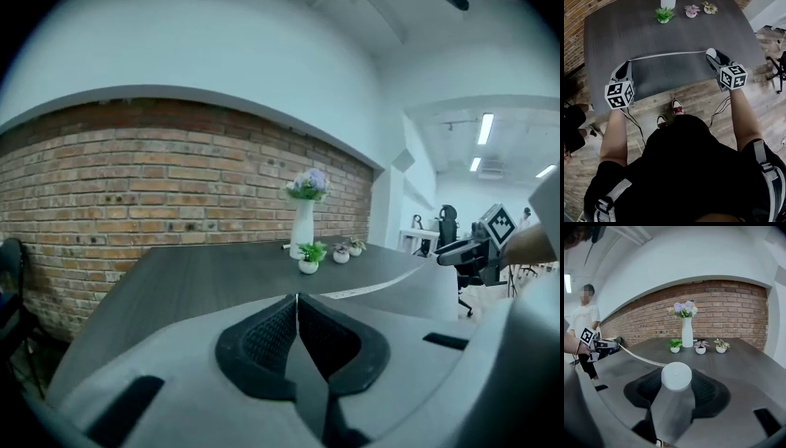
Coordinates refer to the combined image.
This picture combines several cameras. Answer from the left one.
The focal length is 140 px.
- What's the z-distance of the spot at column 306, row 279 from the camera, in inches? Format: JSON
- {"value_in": 15.1}
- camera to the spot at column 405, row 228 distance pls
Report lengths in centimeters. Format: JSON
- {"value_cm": 198.8}
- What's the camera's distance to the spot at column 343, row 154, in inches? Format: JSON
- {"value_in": 38.9}
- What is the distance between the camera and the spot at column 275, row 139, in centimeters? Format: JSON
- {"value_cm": 72.5}
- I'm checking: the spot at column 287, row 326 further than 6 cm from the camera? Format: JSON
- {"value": true}
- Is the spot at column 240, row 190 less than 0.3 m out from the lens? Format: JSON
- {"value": false}
